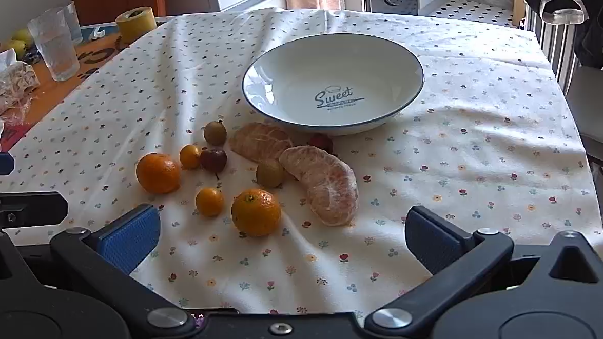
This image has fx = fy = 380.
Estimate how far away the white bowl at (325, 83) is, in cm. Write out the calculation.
Physical size ≈ 20.3 cm
Opposite edges: (242, 84), (422, 84)
Apparent size = 422 - 242 = 180 px
Depth = focal length * physical size / apparent size = 380 * 20.3 / 180 = 42.9 cm
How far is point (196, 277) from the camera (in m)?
0.275
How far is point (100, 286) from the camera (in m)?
0.063
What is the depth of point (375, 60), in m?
0.474
